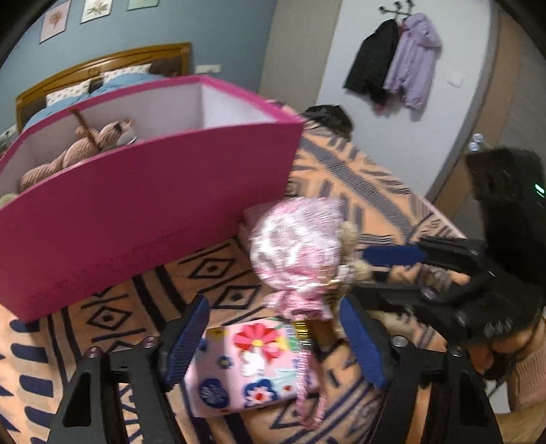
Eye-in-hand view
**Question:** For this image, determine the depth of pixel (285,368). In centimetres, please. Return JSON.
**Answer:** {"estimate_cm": 10.0}

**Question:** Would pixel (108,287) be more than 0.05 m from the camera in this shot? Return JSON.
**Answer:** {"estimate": true}

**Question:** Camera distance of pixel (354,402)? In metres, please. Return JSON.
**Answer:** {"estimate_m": 0.102}

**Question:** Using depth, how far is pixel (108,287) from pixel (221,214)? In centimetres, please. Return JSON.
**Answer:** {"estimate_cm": 11.4}

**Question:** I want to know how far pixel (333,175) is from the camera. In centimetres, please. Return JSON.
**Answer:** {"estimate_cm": 31.5}

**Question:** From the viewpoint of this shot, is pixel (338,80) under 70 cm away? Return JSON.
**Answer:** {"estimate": false}

